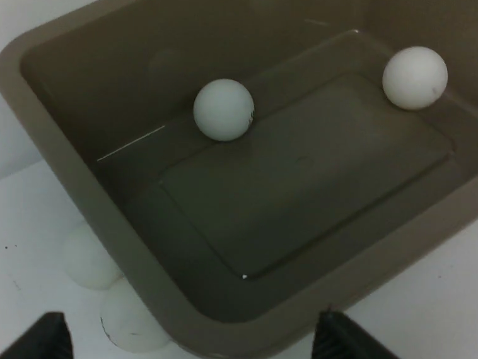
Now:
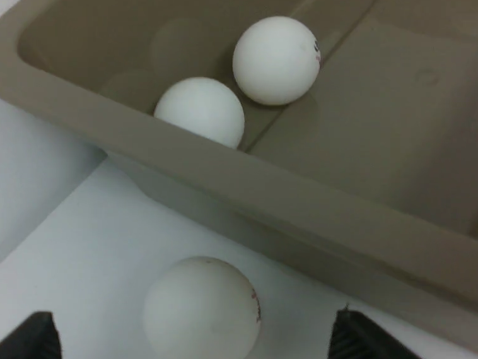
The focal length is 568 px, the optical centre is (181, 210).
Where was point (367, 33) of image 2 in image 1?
[302, 111]
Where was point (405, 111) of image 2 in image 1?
[291, 175]
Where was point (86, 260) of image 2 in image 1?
[50, 195]
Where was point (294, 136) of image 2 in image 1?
[213, 165]
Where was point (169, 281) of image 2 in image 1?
[79, 226]
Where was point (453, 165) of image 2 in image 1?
[295, 221]
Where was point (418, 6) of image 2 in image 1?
[347, 104]
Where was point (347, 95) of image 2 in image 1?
[262, 150]
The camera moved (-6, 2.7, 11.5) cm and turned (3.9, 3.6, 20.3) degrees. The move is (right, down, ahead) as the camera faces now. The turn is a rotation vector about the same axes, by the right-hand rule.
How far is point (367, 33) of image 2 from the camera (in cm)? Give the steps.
Match in image 1: (302, 111)
Lens distortion: small
Corrected for the turn = (302, 111) rotated by (-3.9, -3.6, -20.3) degrees = (231, 122)
Shift in x = 231 - 367 = -136 px
Pixels from centre = 231 - 181 = 50 px
Depth = (focal length * move right - pixels from centre * move ahead) / shift = (568 * (-6) - 50 * 11.5) / (-136) = (-3408 - 575) / (-136) = -3983 / (-136) = 29.3 cm
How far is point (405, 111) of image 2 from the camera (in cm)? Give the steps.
Match in image 1: (291, 175)
Lens distortion: small
Corrected for the turn = (291, 175) rotated by (-3.9, -3.6, -20.3) degrees = (243, 184)
Shift in x = 243 - 405 = -162 px
Pixels from centre = 243 - 181 = 62 px
Depth = (focal length * move right - pixels from centre * move ahead) / shift = (568 * (-6) - 62 * 11.5) / (-162) = (-3408 - 713) / (-162) = -4121 / (-162) = 25.4 cm
